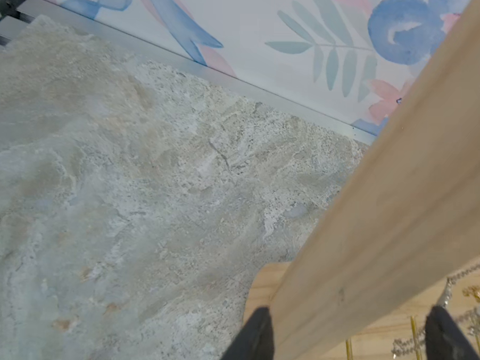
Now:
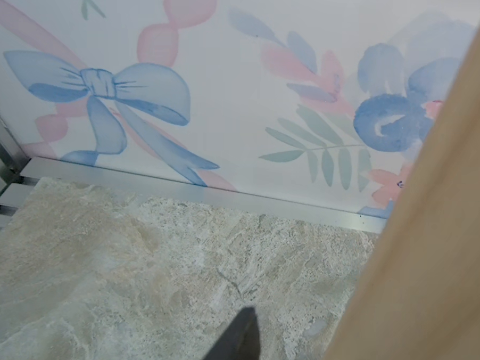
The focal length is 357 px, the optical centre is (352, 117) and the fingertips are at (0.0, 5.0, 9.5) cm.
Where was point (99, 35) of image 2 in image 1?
out of view
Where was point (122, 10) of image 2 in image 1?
out of view
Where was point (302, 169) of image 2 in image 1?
[306, 65]
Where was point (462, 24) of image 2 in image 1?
out of view
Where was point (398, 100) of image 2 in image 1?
[419, 5]
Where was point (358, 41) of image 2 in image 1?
out of view
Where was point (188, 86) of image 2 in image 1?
out of view
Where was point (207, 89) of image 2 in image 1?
out of view
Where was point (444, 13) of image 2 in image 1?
out of view
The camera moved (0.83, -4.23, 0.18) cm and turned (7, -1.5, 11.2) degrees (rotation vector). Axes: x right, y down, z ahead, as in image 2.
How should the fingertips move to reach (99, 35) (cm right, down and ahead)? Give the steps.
Match in image 1: out of view, so can't triangulate
Depth ≈ 25.1 cm
Right of the camera ≈ -17.7 cm
Down from the camera ≈ -5.4 cm
From the fingertips = (right, down, depth) − fingertips = (-17.7, -5.4, 25.1) − (0.0, 5.0, 9.5) = (-17.7, -10.4, 15.6) cm
Would closing now pinch that exact spot? no
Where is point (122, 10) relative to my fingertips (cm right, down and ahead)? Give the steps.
Match in image 1: out of view, so can't triangulate
Depth ≈ 23.6 cm
Right of the camera ≈ -15.2 cm
Down from the camera ≈ -6.6 cm
From the fingertips = (right, down, depth) − fingertips = (-15.2, -6.6, 23.6) − (0.0, 5.0, 9.5) = (-15.2, -11.6, 14.1) cm
Would closing now pinch that exact spot? no
